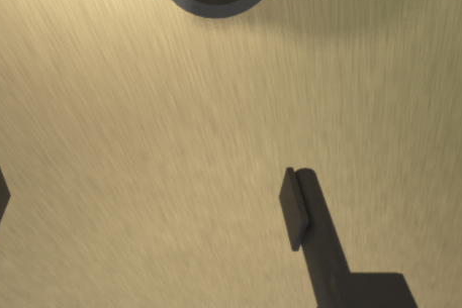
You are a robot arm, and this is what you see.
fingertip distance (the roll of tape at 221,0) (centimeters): 24.0
